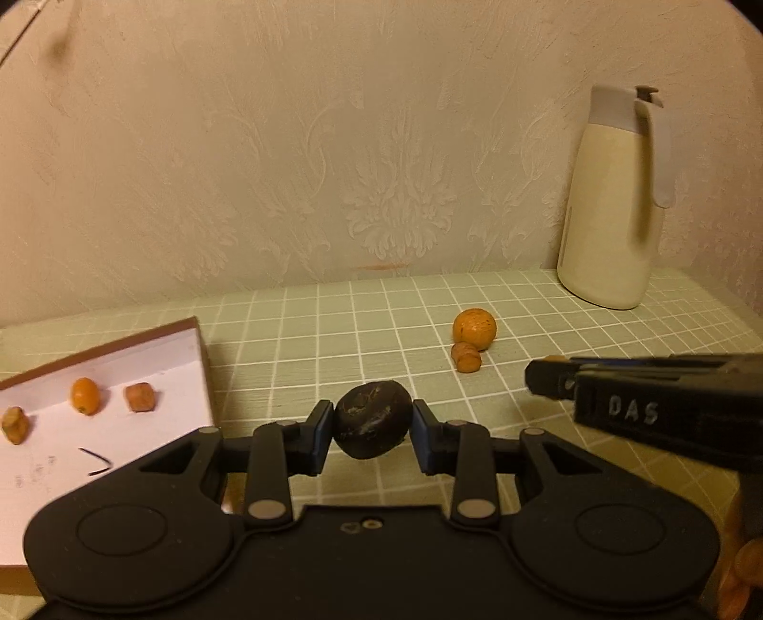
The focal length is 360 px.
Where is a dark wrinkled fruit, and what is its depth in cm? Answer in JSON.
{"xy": [375, 414], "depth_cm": 13.4}
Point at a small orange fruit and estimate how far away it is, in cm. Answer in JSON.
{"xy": [86, 395], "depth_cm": 22.7}
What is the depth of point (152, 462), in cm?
7.1
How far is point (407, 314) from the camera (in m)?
0.362
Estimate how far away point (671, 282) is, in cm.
43.2
